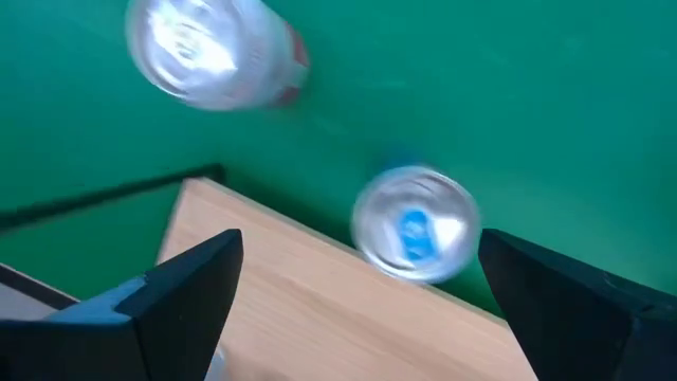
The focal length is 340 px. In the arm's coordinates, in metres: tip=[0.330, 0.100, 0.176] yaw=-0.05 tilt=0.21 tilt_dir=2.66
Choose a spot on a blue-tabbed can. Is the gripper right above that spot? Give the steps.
Blue-tabbed can: at (416, 225)
Going straight down, the gripper lands at: (380, 207)
Offset right in the picture ≈ 0.015 m
Offset up in the picture ≈ -0.008 m
Picture right, in the arm's axes = (cos(yaw), sin(yaw)) = (cos(-0.05), sin(-0.05)) = (0.999, -0.050)
Picture up, in the arm's axes = (-sin(yaw), cos(yaw)) = (0.050, 0.999)
Move = offset right * picture right + offset up * picture up = 0.015 * (0.999, -0.050) + (-0.008) * (0.050, 0.999) = (0.015, -0.009) m
New position = tip + move = (0.330, 0.100) + (0.015, -0.009) = (0.345, 0.091) m
Distance to move = sqrt(0.015^2 + (-0.009)^2) = 0.017 m
Lined up (within 0.02 m)? 0.017 < 0.02, so yes
